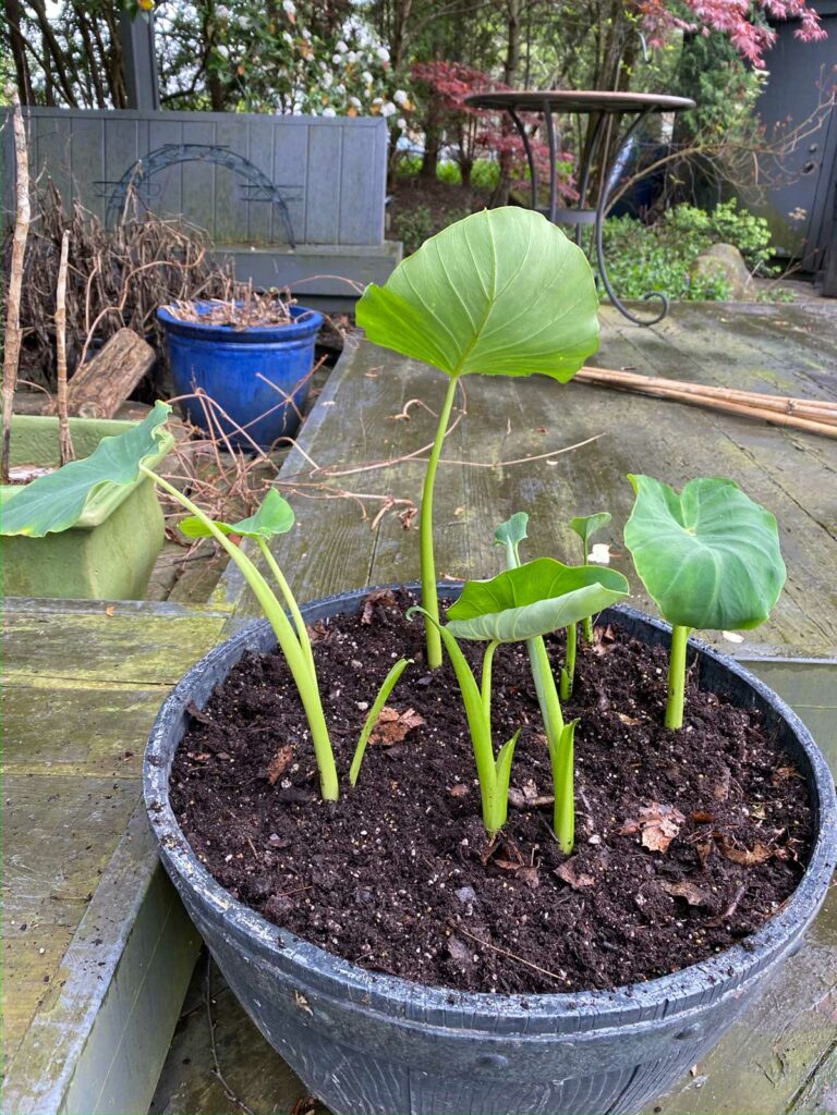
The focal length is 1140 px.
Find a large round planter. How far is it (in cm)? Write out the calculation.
Location: (243, 372)
Endpoints: (169, 354), (308, 388)
Span in pixels = √((308 − 169)² + (388 − 354)²) = 143 px
Actual span ≈ 33.8 cm
Distance = focal length × actual span / span in pixels = 1140 × 33.8 / 143 = 269.5 cm
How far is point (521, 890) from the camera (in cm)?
108.9
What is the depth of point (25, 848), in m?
1.210
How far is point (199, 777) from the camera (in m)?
1.174
